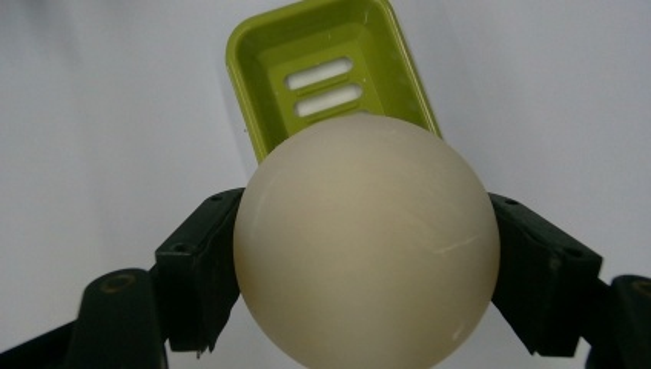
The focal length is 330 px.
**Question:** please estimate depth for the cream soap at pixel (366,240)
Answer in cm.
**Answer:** Roughly 7.2 cm.

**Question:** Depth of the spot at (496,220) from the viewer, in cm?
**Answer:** 8.4 cm, roughly.

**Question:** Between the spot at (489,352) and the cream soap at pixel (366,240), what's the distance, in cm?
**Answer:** Roughly 17.4 cm in a straight line.

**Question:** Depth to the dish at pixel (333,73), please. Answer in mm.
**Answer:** Close to 204 mm.

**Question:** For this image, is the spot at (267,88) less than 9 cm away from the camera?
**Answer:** No

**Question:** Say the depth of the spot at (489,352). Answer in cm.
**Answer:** That's 19.4 cm.

